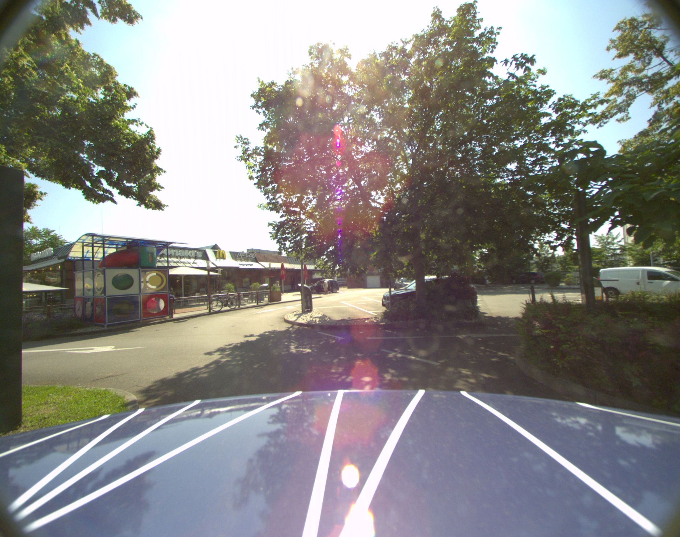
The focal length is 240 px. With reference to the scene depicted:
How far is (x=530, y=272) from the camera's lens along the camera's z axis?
110 feet

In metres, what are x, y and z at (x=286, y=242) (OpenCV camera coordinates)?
(-2.18, -1.17, 9.59)

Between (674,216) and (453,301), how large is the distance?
6.89 metres

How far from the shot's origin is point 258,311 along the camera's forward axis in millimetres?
14505

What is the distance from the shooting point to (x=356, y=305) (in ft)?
53.8

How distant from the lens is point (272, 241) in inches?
381

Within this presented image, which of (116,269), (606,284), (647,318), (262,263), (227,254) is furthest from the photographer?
(262,263)

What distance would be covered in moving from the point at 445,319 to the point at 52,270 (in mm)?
27674

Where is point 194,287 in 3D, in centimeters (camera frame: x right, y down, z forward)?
(-1426, 157, 2324)

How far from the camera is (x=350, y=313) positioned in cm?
1283

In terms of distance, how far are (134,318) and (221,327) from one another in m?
4.44

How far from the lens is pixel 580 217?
3833 mm

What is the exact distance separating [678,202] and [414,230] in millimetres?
6577

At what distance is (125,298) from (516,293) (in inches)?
1113

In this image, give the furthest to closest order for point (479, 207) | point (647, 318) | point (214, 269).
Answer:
1. point (214, 269)
2. point (479, 207)
3. point (647, 318)

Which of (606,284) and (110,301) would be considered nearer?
(110,301)

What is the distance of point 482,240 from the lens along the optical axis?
6542 mm

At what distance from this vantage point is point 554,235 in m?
6.59

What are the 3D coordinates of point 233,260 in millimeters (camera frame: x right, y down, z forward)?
(-12153, -1177, 26794)

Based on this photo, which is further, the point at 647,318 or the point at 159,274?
the point at 159,274

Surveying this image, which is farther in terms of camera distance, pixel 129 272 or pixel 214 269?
pixel 214 269

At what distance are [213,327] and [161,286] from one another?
4772mm

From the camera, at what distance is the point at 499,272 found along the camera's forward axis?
34500 mm
